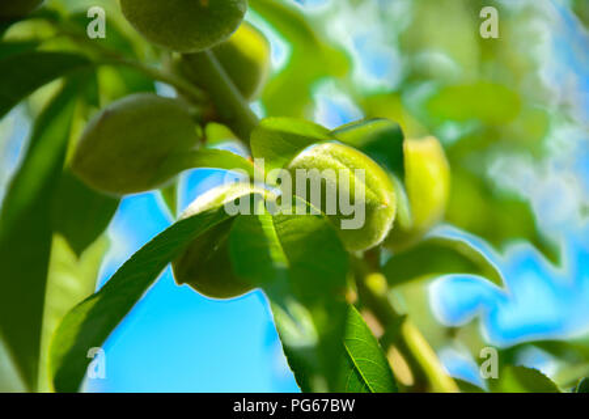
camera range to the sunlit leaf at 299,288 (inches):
12
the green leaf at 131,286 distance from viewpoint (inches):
13
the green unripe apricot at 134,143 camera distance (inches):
16
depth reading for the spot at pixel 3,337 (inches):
18
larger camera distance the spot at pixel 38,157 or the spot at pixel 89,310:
spot at pixel 38,157
